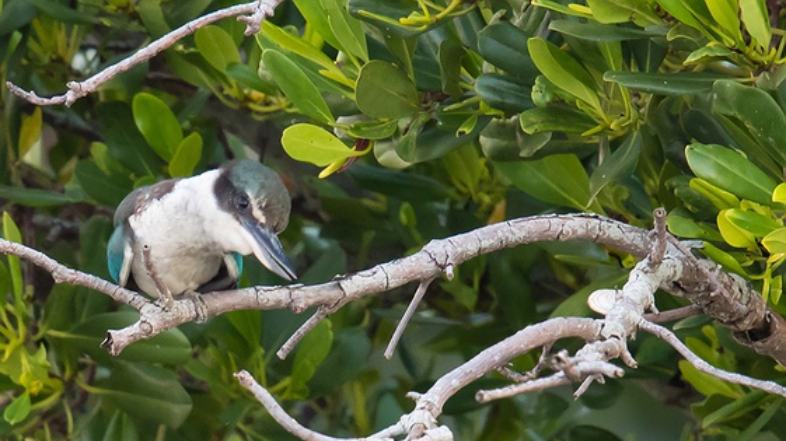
What's the distance from my viewpoint to the green leaf at (x=133, y=353)? Reply in plain English. The green leaf at (x=133, y=353) sits about 138 cm away.
Could you estimate how far the point at (x=465, y=104) is from the camera? Reply in plain English. Estimated at 124 cm.
Camera distance of the kingfisher at (x=201, y=231)? Reply in plain English. Depth: 134 cm.
How far from the camera would you say the point at (x=362, y=125) is? Reply in plain English. It's roughly 124 cm from the lens.
